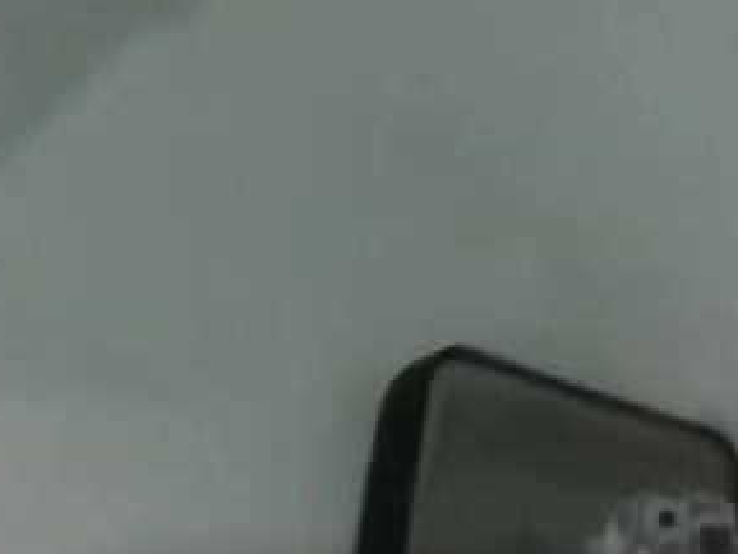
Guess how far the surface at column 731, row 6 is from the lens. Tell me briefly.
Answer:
The distance between the lens and the surface at column 731, row 6 is 32.7 centimeters.
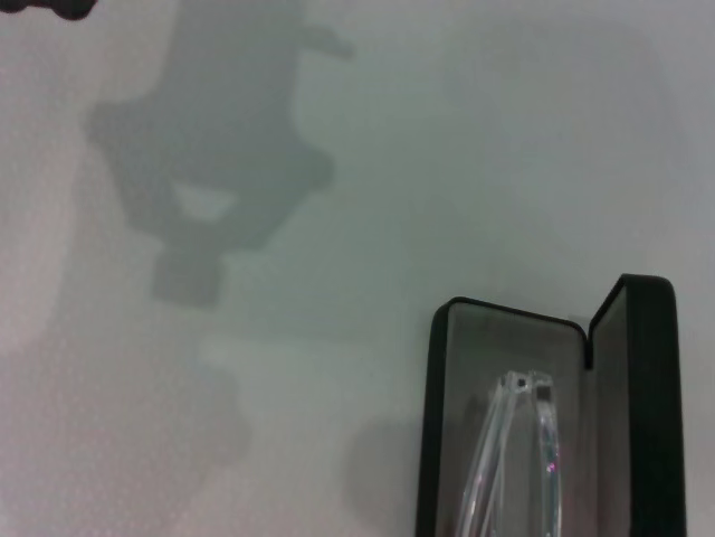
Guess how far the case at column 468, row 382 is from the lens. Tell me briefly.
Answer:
The distance between the lens and the case at column 468, row 382 is 26.6 centimeters.
